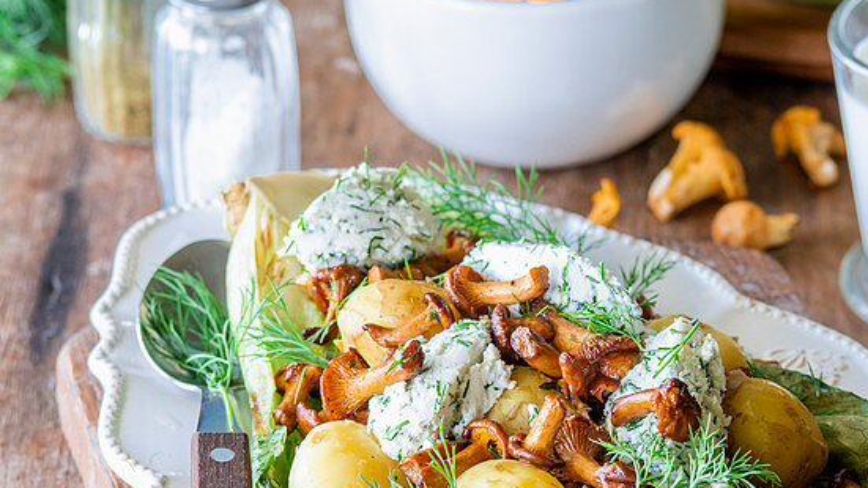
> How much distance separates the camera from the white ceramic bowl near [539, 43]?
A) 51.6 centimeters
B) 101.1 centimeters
B)
